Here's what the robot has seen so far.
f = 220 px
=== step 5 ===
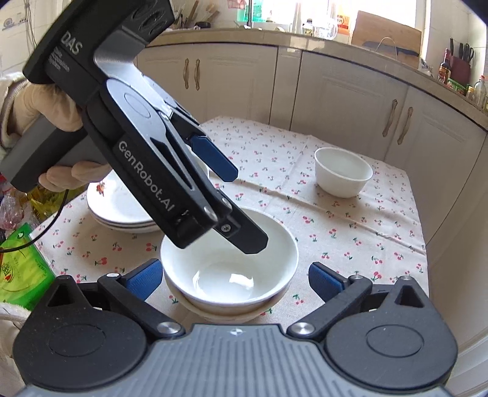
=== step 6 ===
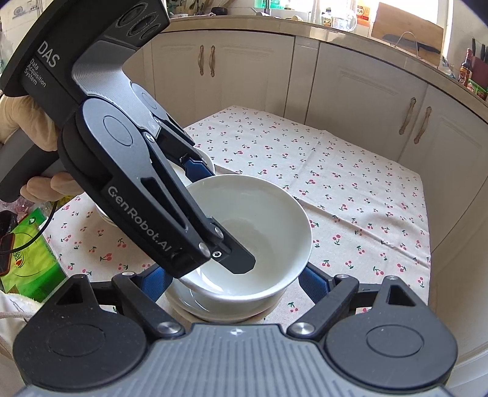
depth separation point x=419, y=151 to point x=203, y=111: 44 cm
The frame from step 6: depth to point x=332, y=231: 30 cm
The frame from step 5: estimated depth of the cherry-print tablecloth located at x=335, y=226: 31 cm
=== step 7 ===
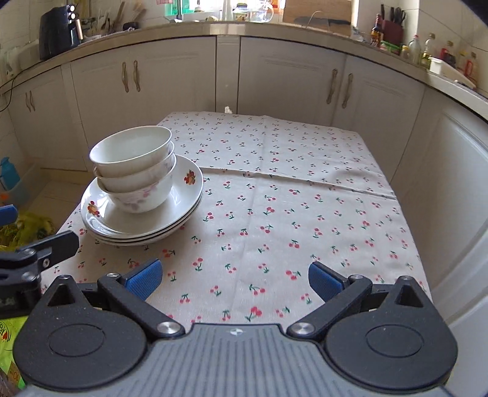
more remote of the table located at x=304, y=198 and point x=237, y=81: Point x=237, y=81
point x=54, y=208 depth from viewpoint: 108 cm
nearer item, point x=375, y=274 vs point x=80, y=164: Point x=375, y=274
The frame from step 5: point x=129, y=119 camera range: 8 cm
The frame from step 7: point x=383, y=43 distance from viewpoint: 72 cm
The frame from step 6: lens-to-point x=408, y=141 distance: 58 cm
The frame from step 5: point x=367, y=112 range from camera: 63 cm
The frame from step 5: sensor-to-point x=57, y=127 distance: 10 cm
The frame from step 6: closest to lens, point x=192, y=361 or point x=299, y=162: Point x=192, y=361
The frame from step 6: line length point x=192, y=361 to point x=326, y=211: 31 cm
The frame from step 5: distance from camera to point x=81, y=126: 10 cm
